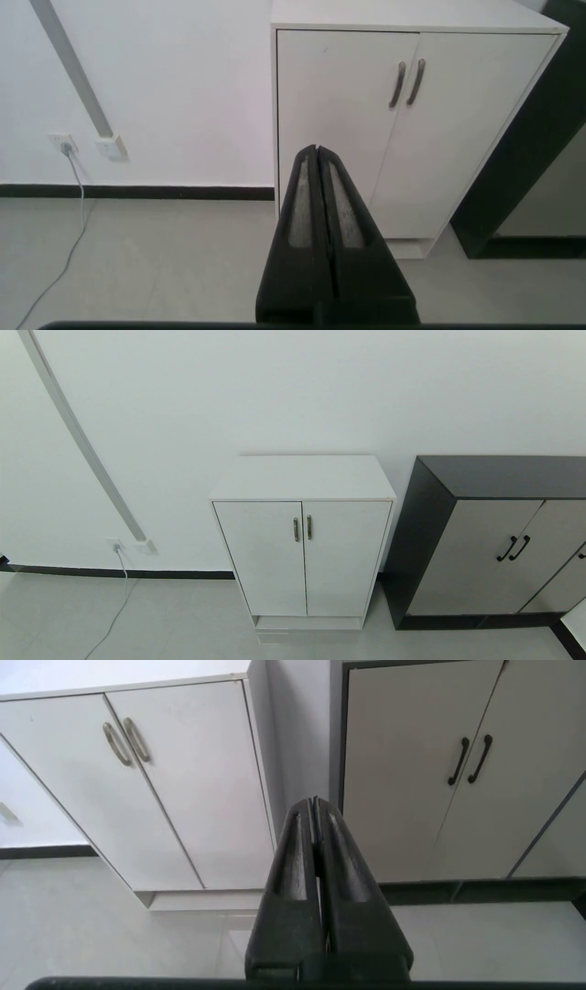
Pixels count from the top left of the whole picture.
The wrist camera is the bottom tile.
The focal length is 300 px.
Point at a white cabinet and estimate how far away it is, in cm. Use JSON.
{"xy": [138, 779], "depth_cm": 70.2}
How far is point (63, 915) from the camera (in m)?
1.193
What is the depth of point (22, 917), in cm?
120.5
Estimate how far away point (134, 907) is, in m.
1.190
